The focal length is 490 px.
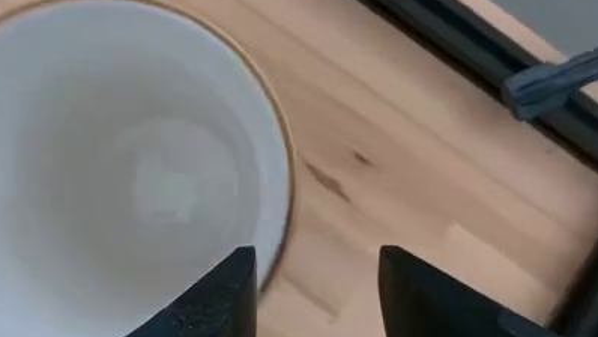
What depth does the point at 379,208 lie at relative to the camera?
24.9 cm

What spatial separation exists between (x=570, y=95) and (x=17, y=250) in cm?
23.8

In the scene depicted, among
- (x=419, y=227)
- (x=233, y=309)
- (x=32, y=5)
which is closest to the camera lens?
(x=233, y=309)

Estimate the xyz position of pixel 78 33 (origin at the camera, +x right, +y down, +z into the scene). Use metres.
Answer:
(-0.057, -0.034, 0.124)

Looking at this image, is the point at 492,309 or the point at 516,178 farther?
the point at 516,178

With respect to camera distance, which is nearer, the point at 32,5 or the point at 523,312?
the point at 32,5

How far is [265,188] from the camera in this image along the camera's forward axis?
4.97 inches

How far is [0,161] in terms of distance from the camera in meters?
0.126

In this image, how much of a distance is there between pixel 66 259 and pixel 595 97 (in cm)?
25.2

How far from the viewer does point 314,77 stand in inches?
9.87

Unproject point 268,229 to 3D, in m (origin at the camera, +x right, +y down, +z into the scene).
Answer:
(-0.008, 0.016, 0.125)

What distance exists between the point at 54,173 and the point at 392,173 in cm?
16.4

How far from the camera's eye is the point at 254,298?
0.296 ft

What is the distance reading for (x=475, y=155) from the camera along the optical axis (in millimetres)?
257

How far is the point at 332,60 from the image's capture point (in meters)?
0.253

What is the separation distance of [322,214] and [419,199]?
5.1 cm

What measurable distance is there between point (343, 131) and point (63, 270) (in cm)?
15.4

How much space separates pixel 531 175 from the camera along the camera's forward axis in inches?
10.23

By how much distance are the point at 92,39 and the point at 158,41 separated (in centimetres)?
1.7

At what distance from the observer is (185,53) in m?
0.128

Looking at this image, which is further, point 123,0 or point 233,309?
point 123,0

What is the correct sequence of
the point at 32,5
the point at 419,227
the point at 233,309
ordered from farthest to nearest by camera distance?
1. the point at 419,227
2. the point at 32,5
3. the point at 233,309

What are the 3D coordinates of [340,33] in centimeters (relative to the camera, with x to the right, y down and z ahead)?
(2.1, -6.9, 25.4)
